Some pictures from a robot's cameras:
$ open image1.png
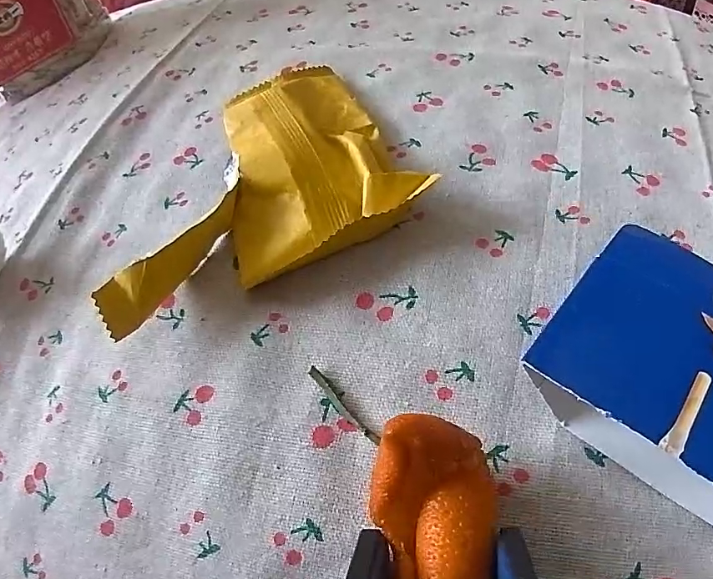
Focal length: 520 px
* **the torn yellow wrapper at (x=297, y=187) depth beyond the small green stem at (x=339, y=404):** 3.1 cm
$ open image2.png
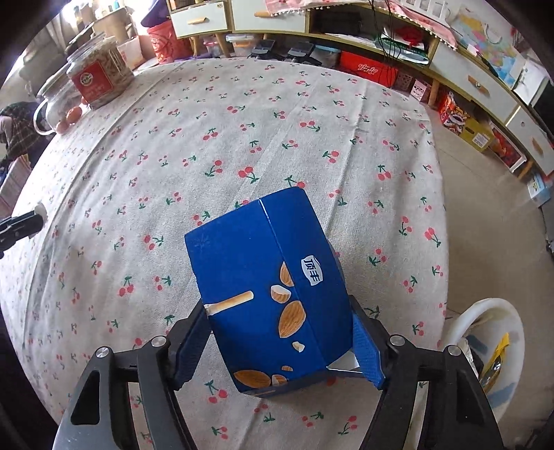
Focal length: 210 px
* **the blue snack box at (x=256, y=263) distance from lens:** 9.6 cm
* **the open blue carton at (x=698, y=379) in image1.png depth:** 10.9 cm
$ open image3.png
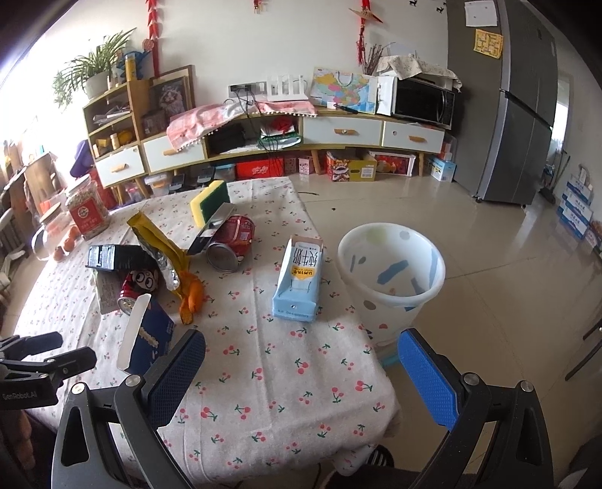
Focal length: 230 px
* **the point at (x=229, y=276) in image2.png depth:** 9.8 cm
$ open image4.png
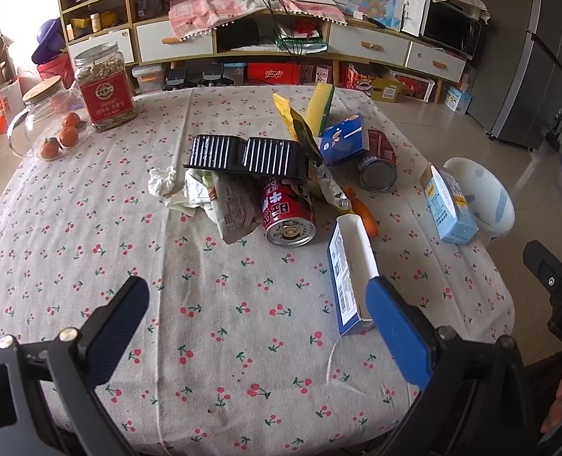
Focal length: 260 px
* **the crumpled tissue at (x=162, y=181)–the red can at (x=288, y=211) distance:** 15.2 cm
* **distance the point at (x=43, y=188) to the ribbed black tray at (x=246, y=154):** 33.9 cm
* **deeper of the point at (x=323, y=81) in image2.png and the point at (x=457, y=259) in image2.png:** the point at (x=457, y=259) in image2.png
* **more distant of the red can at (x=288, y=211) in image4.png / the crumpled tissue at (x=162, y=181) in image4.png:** the crumpled tissue
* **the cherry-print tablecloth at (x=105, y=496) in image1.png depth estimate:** 13.9 cm
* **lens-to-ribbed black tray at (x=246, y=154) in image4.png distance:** 21.5 cm
